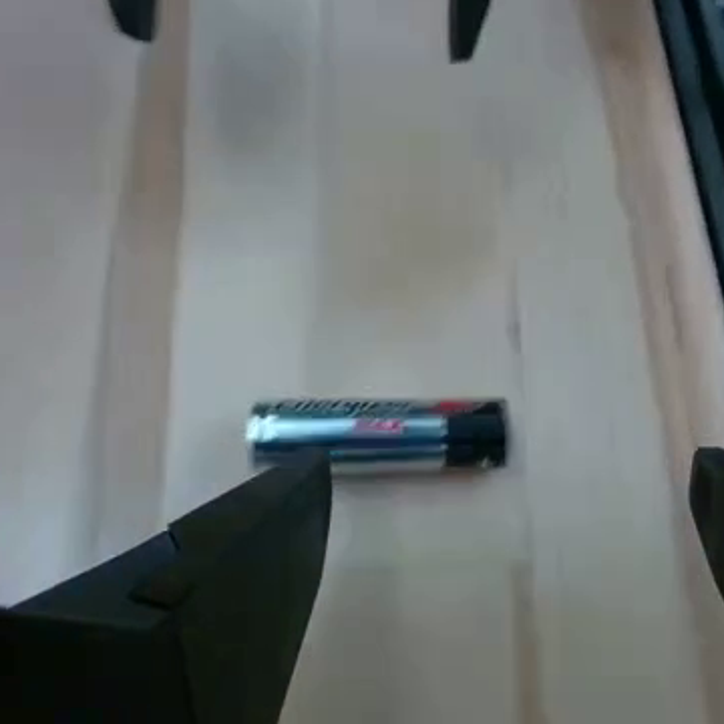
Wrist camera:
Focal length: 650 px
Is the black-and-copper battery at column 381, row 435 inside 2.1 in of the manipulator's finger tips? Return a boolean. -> True
